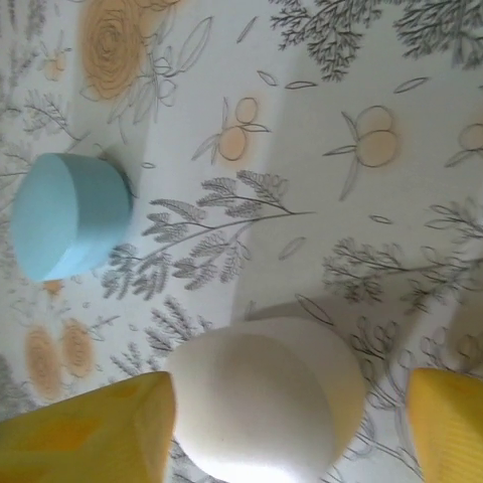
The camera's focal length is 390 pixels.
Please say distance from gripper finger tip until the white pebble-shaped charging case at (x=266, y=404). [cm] about 0.8 centimetres
